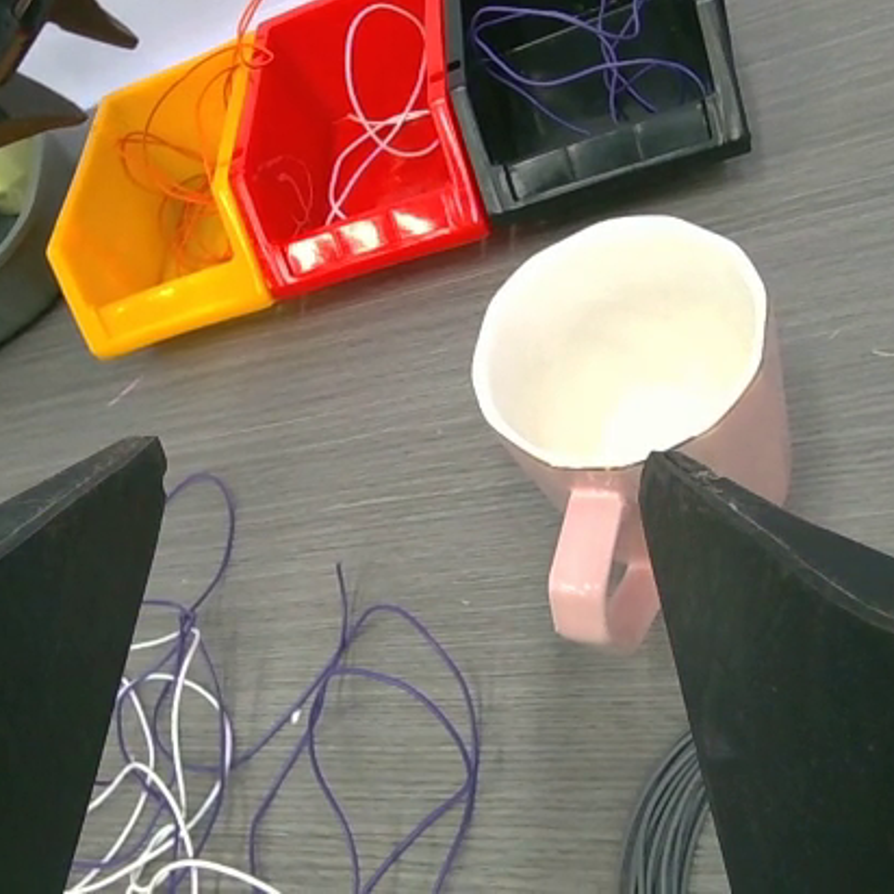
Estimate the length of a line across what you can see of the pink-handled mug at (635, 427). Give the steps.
True size ≈ 7.3 cm
Edge pixels: (523, 466), (782, 378)
Size in the image = sqrt((782 - 523)^2 + (466 - 378)^2) = 274 px
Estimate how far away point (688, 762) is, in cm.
26.5
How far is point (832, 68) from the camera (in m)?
0.404
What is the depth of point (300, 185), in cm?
47.6
